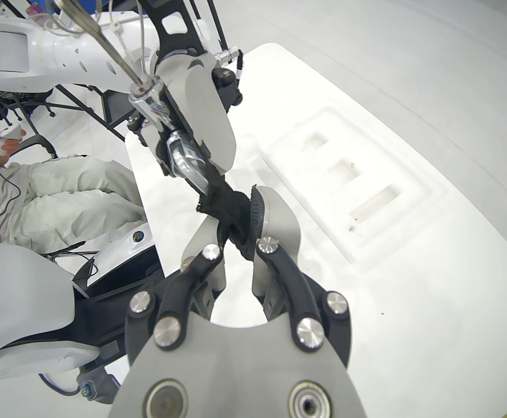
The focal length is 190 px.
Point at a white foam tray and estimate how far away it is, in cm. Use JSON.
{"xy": [396, 238], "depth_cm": 33.4}
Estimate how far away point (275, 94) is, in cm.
50.7
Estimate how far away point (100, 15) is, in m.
0.217
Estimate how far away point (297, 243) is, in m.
0.101
